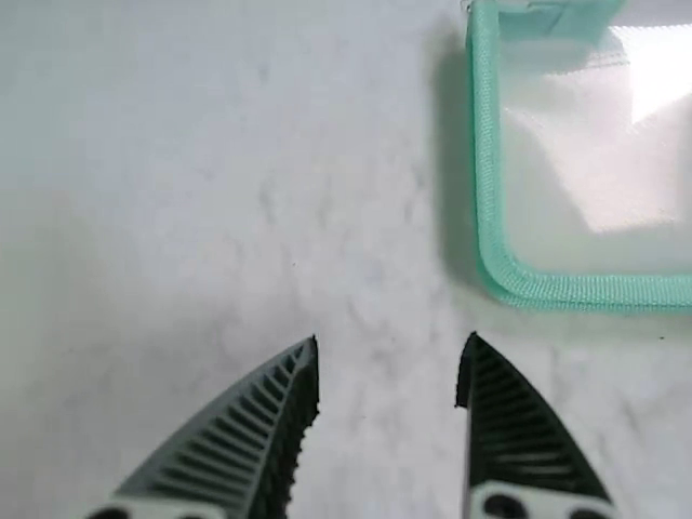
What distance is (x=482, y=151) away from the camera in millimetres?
189

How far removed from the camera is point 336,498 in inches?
7.18

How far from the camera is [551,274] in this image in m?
0.190

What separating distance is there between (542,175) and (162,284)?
0.164 m

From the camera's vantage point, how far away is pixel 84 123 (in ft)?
0.751

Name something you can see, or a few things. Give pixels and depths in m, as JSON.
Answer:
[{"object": "pouch", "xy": [649, 97], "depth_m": 0.201}]

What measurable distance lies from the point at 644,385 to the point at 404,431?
0.293ft

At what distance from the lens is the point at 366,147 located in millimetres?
210

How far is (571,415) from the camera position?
180mm

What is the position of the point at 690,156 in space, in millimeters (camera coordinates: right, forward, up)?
(137, 194, 43)

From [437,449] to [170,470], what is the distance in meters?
0.121

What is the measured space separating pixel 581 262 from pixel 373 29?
0.135m

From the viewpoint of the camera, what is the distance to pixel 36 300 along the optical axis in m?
0.214

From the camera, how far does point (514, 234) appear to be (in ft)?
0.640

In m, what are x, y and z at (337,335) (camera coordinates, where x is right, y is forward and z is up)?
(-0.003, 0.195, -0.028)
